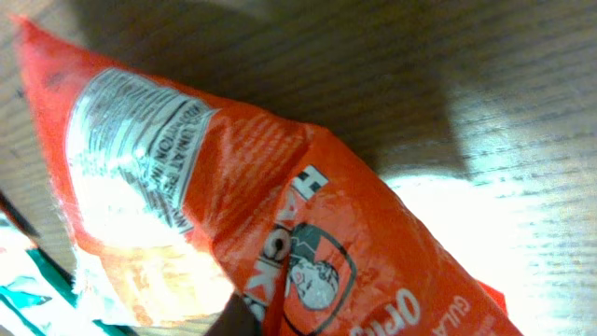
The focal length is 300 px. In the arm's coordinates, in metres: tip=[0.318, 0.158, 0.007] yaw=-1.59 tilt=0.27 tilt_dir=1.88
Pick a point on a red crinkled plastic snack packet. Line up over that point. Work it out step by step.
Red crinkled plastic snack packet: at (241, 183)
Where the gripper would land: (310, 232)
Gap right in the picture ≈ -0.010 m
Gap up in the picture ≈ 0.040 m
Picture right, in the arm's axes = (cos(yaw), sin(yaw)) = (cos(-1.59), sin(-1.59)) = (-0.019, -1.000)
Picture up, in the arm's axes = (-sin(yaw), cos(yaw)) = (1.000, -0.019)
Move = gap right · picture right + gap up · picture up = -0.010 · (-0.019, -1.000) + 0.040 · (1.000, -0.019) = (0.040, 0.009) m
Target = tip + move = (0.318, 0.158) + (0.040, 0.009) = (0.358, 0.167) m
Distance to move = √(0.040² + 0.009²) = 0.041 m
Lined up to begin with (within 0.02 m)? 0.041 ≥ 0.02, so no
